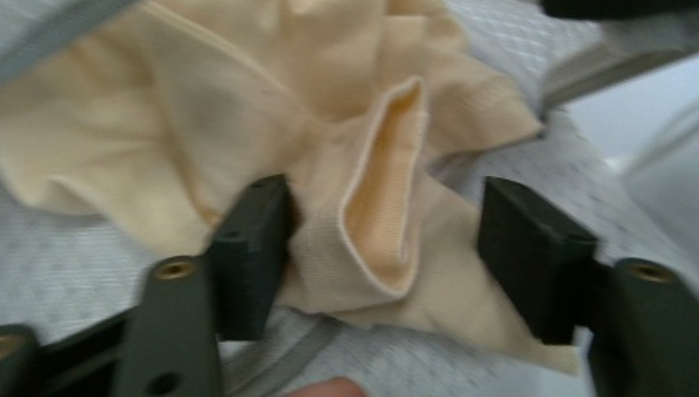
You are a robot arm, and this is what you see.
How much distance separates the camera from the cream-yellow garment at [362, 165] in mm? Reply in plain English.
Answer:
Somewhere near 93 mm.
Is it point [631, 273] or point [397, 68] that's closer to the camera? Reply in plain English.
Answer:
point [631, 273]
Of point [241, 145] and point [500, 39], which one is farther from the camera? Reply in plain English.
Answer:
The more distant is point [500, 39].
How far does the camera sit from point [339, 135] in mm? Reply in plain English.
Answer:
I'd say 115 mm.
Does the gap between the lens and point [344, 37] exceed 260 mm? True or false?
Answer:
false
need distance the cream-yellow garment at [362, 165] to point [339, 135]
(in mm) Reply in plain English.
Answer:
The distance is about 26 mm.
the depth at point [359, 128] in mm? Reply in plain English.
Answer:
About 108 mm from the camera.
